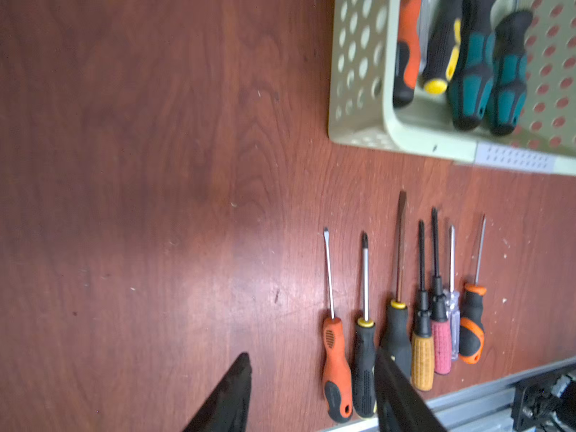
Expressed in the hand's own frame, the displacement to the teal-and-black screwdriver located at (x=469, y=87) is 5.1 inches to the right, 3.5 inches up and 6.5 inches forward.
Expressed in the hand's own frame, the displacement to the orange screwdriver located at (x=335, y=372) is 0.6 inches to the right, 4.4 inches down and 2.6 inches forward.
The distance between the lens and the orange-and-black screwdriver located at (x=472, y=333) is 10.3 inches.
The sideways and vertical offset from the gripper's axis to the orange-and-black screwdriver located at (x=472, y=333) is 6.6 inches to the right and 5.2 inches down.
